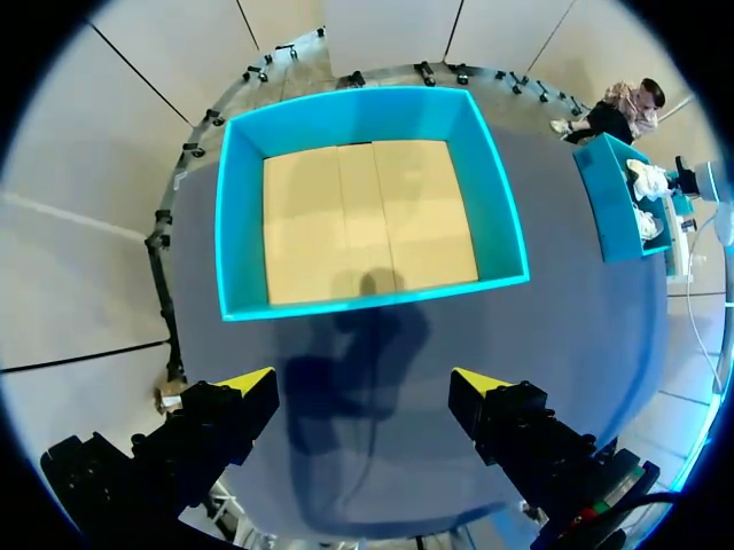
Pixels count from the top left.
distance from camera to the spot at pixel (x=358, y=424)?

From the viewpoint of this photo, the spot at pixel (x=358, y=424) is 37.6 centimeters away.

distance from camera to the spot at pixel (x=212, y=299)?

From the viewpoint of this photo, the spot at pixel (x=212, y=299) is 39.2 centimeters away.

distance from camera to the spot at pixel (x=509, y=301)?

From the viewpoint of this photo, the spot at pixel (x=509, y=301) is 38.6 centimeters away.

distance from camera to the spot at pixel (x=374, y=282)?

From the viewpoint of this photo, the spot at pixel (x=374, y=282) is 38.6 centimeters away.

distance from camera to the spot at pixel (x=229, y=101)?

From the viewpoint of this photo, the spot at pixel (x=229, y=101) is 126.5 centimeters away.

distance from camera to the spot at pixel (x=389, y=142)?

From the viewpoint of this photo, the spot at pixel (x=389, y=142) is 39.8 centimeters away.

